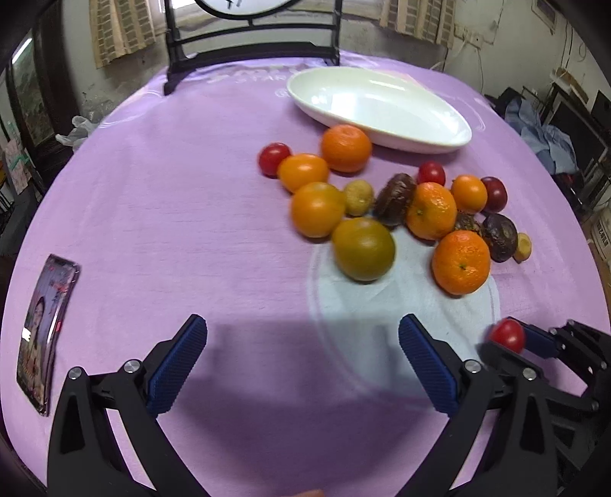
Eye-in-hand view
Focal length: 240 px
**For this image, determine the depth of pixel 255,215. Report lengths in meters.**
Close to 0.17 m.

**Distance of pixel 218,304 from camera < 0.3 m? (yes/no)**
Yes.

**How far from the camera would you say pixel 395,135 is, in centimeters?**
I'd say 18 cm.

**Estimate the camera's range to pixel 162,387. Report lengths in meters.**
I'd estimate 0.06 m.

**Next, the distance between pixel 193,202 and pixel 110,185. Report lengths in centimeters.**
It's about 13 cm.

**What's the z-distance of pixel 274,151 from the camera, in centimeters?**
I'd say 18 cm.

